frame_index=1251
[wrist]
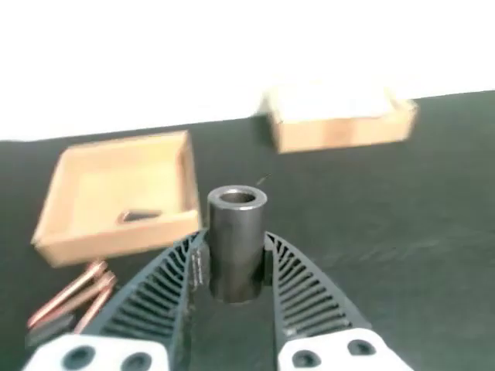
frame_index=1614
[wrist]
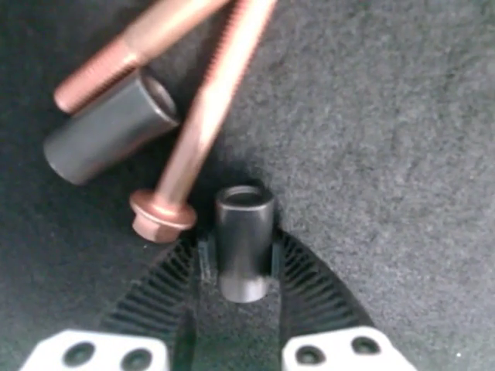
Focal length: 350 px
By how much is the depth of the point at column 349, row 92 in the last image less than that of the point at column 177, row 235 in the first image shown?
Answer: 10.4 inches
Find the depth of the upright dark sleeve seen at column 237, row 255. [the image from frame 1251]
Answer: 4.6 inches
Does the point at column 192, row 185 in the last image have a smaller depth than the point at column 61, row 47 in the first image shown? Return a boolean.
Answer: true
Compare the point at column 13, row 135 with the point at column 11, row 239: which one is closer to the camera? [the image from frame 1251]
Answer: the point at column 11, row 239
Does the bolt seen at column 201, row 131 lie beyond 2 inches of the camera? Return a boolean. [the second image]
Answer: true
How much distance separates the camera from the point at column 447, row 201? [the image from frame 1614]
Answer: 4.8 inches
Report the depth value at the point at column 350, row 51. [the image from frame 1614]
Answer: 4.1 inches
